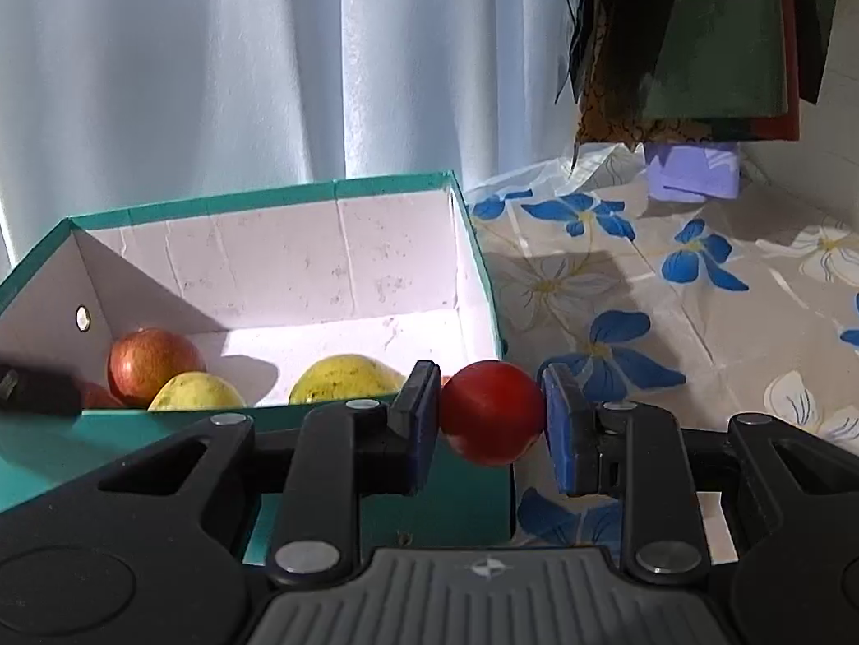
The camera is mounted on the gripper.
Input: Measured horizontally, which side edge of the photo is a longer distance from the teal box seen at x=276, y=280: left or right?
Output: Right.
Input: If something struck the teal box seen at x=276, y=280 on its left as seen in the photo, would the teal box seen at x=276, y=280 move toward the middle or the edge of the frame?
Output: The middle.
